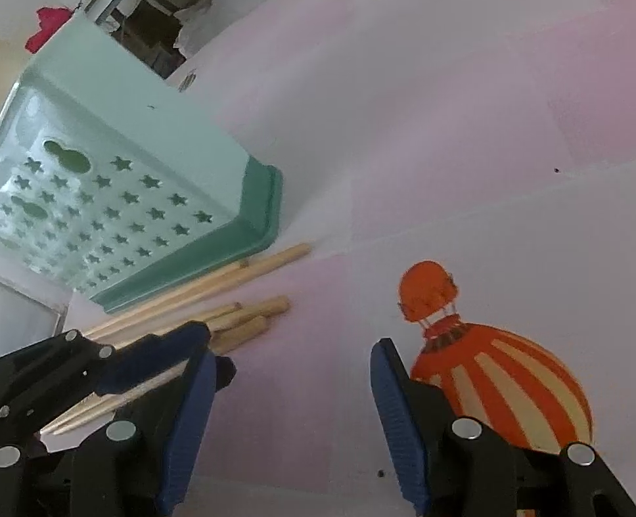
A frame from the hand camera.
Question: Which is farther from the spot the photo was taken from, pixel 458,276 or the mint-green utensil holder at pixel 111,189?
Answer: mint-green utensil holder at pixel 111,189

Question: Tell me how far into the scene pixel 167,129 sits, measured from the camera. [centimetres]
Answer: 16.9

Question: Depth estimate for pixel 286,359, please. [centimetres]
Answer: 16.4

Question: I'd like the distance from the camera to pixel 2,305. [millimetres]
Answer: 1593

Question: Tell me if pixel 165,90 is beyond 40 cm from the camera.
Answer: No.

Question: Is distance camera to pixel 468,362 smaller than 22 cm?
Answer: Yes.

